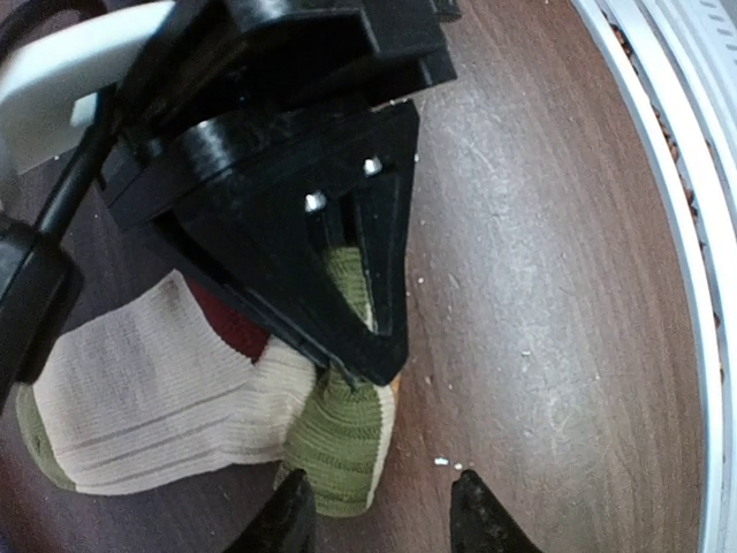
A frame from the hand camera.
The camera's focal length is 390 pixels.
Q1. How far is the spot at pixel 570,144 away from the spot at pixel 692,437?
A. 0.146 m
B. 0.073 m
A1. A. 0.146 m

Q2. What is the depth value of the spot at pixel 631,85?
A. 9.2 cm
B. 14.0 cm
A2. B. 14.0 cm

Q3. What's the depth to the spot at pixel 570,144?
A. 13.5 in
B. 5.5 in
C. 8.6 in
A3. B. 5.5 in

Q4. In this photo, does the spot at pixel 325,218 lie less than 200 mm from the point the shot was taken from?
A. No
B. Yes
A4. B. Yes

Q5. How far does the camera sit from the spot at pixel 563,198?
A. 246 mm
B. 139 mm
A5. B. 139 mm

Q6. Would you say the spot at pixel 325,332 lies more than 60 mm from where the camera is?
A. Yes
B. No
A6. A. Yes

